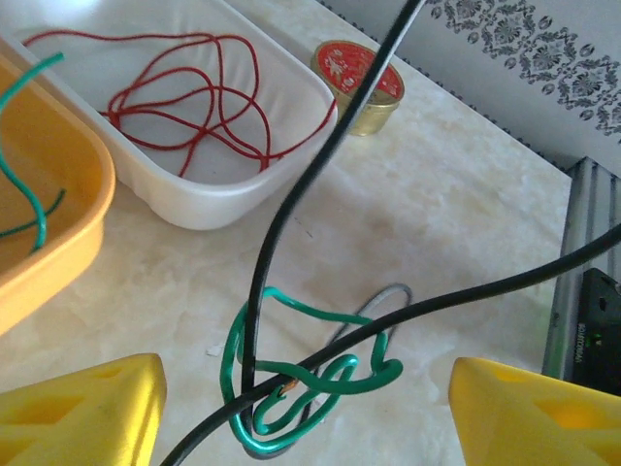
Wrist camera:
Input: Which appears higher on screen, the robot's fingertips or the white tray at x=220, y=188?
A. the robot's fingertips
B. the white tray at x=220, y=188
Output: B
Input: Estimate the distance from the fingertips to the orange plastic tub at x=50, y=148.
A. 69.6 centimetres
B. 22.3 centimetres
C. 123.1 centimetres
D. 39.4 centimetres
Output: B
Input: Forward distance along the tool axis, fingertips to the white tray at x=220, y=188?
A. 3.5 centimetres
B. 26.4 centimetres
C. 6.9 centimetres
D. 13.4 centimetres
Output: D
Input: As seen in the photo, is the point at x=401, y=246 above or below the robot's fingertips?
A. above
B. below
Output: A
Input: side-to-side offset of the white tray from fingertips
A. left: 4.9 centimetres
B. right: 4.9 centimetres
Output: A
